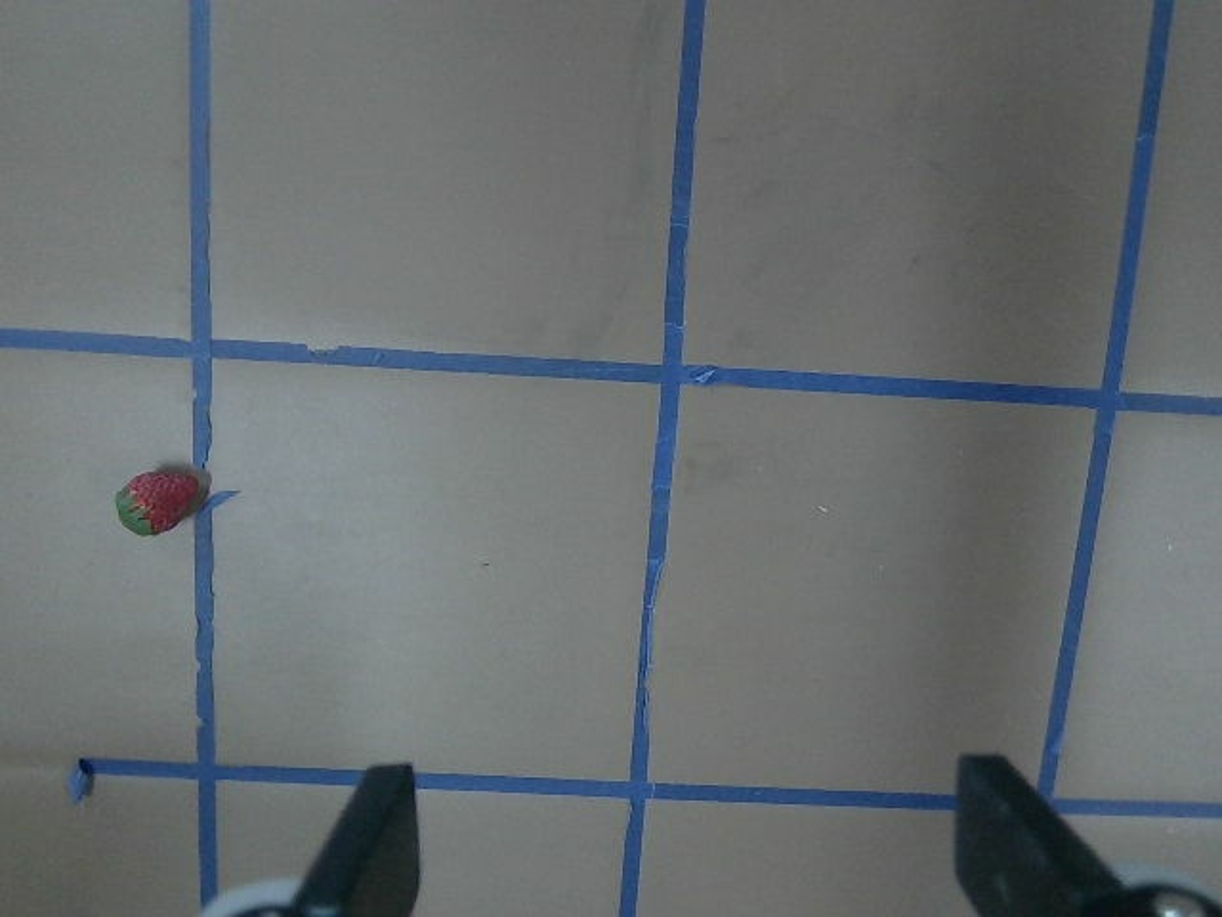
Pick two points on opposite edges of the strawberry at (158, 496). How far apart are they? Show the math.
Real size ≈ 3.0 cm
Edge pixels: (147, 473), (173, 526)
Size in pixels = √((173 - 147)² + (526 - 473)²) = 59 px
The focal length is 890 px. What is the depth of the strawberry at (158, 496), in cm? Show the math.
Distance = focal length · real size / size in pixels = 890 · 3.0 / 59 = 45.3 cm
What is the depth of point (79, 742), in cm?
48.6
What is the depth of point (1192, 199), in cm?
46.0
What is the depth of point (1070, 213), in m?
0.459
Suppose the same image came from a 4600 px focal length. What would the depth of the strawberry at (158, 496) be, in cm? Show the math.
Distance = focal length · real size / size in pixels = 4600 · 3.0 / 59 = 233.9 cm
